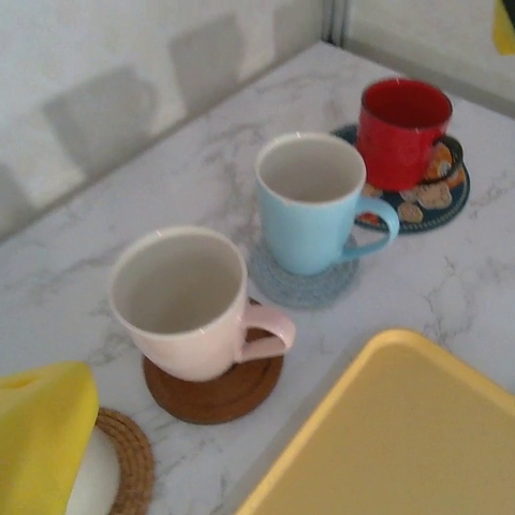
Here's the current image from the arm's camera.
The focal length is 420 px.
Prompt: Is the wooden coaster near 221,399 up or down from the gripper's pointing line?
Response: Down.

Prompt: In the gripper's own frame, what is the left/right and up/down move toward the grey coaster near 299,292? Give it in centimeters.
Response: 0.7 cm to the left and 13.8 cm down.

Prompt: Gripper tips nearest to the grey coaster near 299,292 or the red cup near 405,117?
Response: The grey coaster.

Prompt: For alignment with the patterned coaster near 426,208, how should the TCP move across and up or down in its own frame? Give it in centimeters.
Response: 12.3 cm to the right and 10.2 cm down.

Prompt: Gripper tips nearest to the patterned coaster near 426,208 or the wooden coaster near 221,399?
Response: The wooden coaster.

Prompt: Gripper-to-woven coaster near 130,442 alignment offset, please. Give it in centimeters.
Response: 12.3 cm to the left and 18.5 cm down.

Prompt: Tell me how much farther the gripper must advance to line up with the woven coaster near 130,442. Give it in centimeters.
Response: 11.9 cm.

